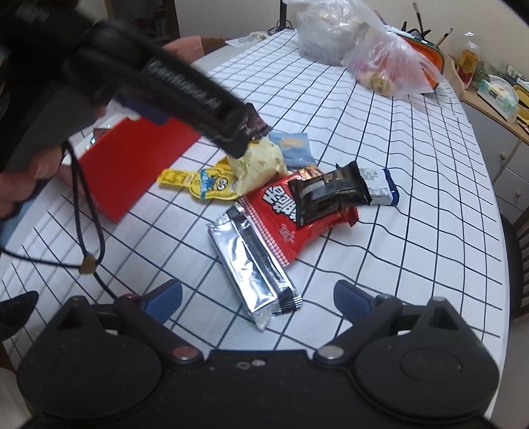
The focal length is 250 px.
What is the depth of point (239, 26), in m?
0.847
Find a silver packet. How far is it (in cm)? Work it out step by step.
Pixel: (251, 261)
Opposite edges: (230, 279), (271, 252)
Apparent span = √((271 − 230)² + (279 − 252)²) = 49 px
Real span ≈ 4.5 cm
Depth = focal length × real span ÷ apparent span = 250 × 4.5 ÷ 49 = 23.0 cm
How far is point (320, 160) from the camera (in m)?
0.328
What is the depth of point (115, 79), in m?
0.071
